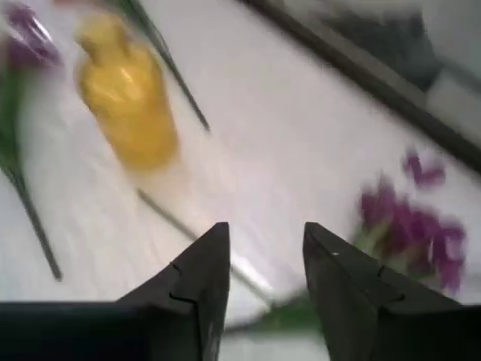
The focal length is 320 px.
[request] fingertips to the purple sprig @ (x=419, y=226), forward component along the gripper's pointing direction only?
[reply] 14.2 cm
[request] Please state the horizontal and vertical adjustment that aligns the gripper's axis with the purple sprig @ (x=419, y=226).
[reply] 14.1 cm right and 7.3 cm down
